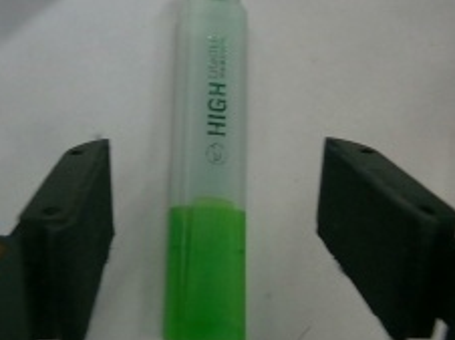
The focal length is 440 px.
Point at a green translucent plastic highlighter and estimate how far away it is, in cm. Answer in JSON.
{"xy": [206, 258], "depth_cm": 13.0}
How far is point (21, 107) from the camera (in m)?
0.147
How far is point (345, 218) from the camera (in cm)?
9.1
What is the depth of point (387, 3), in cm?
19.3
